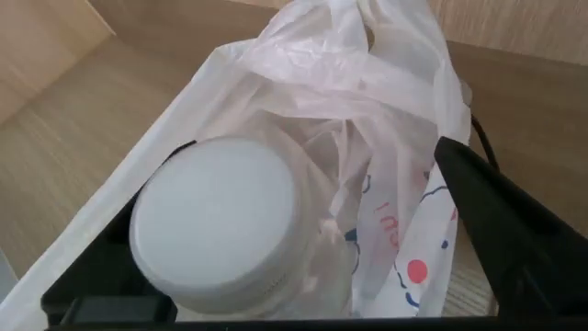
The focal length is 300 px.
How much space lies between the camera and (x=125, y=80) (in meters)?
0.451

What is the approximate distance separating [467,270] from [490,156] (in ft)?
0.323

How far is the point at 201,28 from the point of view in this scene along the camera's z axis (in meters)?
0.490

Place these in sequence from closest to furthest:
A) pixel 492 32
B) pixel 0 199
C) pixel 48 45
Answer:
1. pixel 492 32
2. pixel 0 199
3. pixel 48 45

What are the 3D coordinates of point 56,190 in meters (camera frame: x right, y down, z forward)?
(-0.277, 0.031, 0.346)

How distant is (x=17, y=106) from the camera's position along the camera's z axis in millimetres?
480

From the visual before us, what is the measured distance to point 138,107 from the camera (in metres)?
0.403

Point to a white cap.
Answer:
(216,225)

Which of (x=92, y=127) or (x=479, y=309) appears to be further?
(x=92, y=127)

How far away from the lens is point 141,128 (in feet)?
1.231

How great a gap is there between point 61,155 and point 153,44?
9.01 inches

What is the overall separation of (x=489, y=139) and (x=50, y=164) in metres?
0.493

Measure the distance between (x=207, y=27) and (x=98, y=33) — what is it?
20.2 cm

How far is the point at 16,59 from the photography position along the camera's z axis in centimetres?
45.9

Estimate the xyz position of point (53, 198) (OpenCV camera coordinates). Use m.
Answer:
(-0.275, 0.039, 0.340)

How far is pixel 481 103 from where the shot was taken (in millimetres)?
277

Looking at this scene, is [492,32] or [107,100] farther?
[107,100]

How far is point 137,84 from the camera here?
17.22 inches
